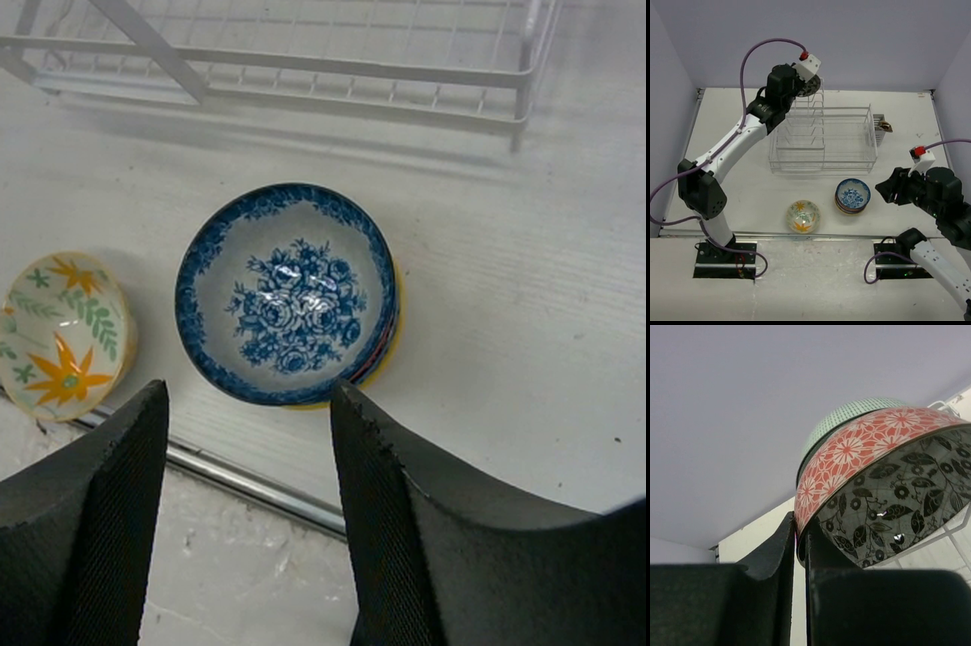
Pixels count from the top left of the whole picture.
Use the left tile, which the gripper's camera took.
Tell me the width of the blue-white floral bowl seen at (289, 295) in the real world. 4.6 inches
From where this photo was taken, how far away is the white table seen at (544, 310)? 13.5 inches
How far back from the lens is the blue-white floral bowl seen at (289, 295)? 13.3 inches
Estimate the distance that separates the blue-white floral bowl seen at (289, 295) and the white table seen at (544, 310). 5.9 inches
